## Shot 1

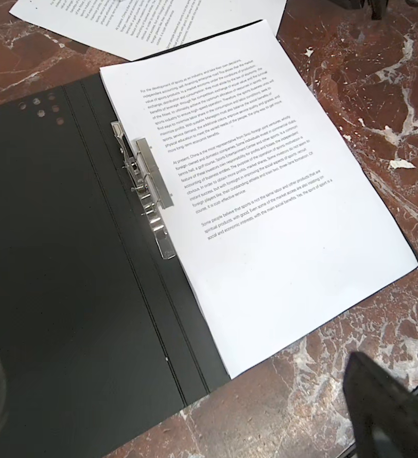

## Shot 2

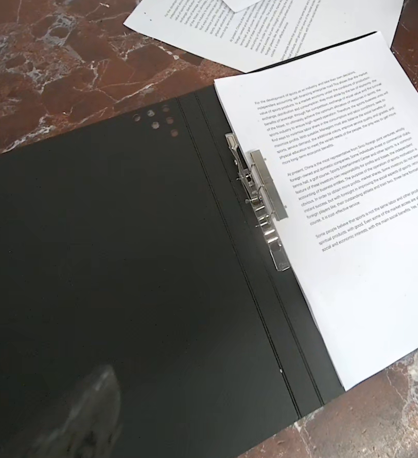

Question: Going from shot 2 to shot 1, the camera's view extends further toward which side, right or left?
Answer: Right

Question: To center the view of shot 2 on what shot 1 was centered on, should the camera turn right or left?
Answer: Right

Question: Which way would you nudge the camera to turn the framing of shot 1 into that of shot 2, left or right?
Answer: Left

